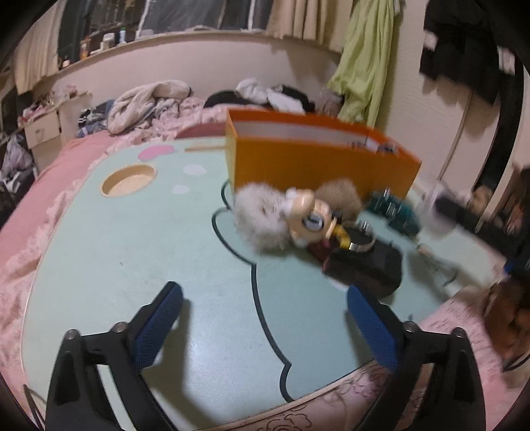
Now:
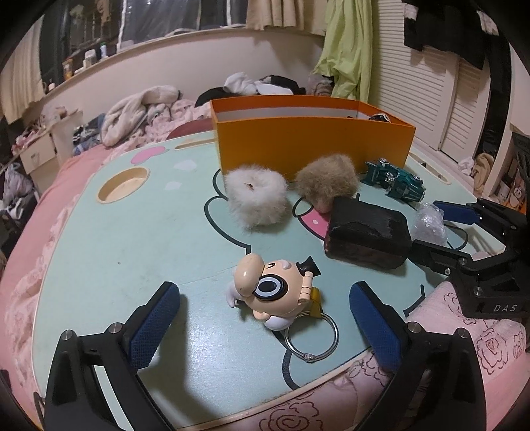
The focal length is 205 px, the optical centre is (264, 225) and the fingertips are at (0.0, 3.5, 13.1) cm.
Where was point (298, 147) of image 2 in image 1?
[310, 171]
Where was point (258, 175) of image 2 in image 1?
[268, 197]
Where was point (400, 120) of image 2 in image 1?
[408, 153]
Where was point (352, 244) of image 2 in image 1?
[348, 267]
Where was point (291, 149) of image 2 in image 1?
[302, 172]
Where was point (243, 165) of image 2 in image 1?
[254, 184]
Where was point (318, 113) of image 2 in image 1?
[329, 136]
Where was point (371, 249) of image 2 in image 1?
[366, 276]
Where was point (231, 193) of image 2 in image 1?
[241, 211]
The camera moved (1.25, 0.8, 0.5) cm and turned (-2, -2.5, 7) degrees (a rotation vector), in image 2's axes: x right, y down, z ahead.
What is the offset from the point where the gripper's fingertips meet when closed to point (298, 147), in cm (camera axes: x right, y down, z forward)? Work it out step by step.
Same point in image 1: (310, 171)
Lens distortion: small
With the camera's turn undone = (310, 171) rotated by (2, 2.5, -7) degrees = (312, 157)
Shift in x = 312 - 298 = 14 px
Pixels from centre = 312 - 264 = 48 px
Depth = (focal length · move right - pixels from centre · move ahead) / shift = (205 · 1.25 - 48 · 0.5) / 14 = (256.25 - 24) / 14 = 232.25 / 14 = 16.6 cm
Right of the camera ≈ 2.9 cm
Down from the camera ≈ -6.7 cm
From the fingertips = (right, down, depth) - fingertips = (2.9, -6.7, 16.6) - (0.0, 3.5, 13.1) = (2.9, -10.2, 3.5) cm
Between the fingers? no
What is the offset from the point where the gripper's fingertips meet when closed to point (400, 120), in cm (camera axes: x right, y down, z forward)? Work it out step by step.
Same point in image 1: (408, 153)
Lens distortion: too large to triangulate
Depth by eye ≈ 20.3 cm
Right of the camera ≈ 18.3 cm
Down from the camera ≈ -14.1 cm
From the fingertips = (right, down, depth) - fingertips = (18.3, -14.1, 20.3) - (0.0, 3.5, 13.1) = (18.3, -17.6, 7.2) cm
Between the fingers? no
